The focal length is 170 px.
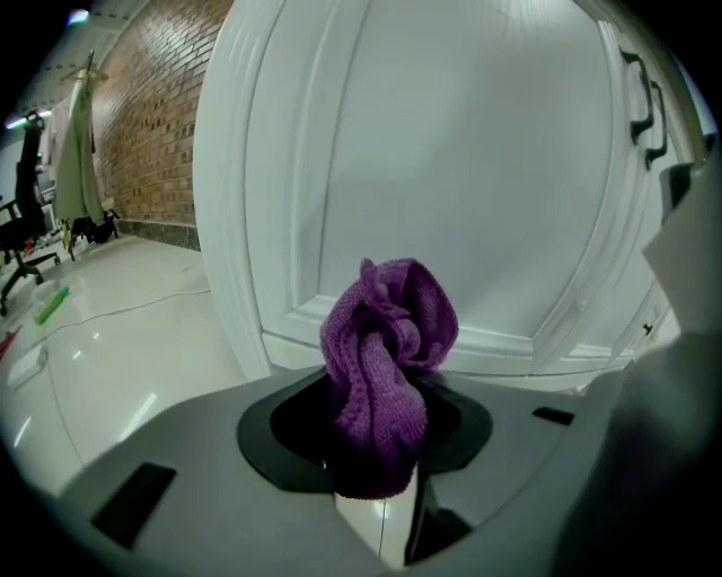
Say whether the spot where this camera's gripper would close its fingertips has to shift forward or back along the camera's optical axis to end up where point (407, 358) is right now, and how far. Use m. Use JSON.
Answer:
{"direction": "back", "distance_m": 0.024}

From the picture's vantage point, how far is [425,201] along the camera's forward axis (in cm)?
7.7

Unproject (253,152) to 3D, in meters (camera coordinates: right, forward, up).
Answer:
(-0.059, 0.070, 0.072)

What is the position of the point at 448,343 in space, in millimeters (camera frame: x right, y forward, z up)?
(50, 89, -34)

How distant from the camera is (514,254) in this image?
82 mm

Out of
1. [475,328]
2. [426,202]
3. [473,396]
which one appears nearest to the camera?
[473,396]

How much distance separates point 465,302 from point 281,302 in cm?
12.7

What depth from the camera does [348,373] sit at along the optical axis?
76 mm

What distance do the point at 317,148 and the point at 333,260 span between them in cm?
6.1

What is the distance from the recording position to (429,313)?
9.2cm

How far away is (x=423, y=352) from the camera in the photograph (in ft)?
0.30

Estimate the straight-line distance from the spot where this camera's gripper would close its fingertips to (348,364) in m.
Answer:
0.04

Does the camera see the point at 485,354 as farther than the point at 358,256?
Yes

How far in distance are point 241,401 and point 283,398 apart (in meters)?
0.02

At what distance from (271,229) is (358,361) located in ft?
0.29

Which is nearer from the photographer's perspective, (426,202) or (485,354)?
(426,202)

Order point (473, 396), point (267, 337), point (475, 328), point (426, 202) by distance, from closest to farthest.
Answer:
point (473, 396) < point (426, 202) < point (475, 328) < point (267, 337)

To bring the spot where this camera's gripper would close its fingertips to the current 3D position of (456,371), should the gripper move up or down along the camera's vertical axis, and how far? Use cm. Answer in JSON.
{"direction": "down", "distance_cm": 2.6}

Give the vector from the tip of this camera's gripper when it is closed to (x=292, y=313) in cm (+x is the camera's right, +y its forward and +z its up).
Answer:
(-5.9, 1.1, 3.1)

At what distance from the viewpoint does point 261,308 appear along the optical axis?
0.12 m

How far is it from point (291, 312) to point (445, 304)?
10.4cm

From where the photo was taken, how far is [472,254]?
0.09 meters

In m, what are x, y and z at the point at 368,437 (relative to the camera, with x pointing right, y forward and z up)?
(0.003, 0.063, -0.071)

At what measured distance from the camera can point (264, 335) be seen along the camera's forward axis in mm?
140

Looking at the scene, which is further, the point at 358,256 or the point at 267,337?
the point at 267,337

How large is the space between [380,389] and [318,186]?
0.336ft

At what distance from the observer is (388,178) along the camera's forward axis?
0.07 metres
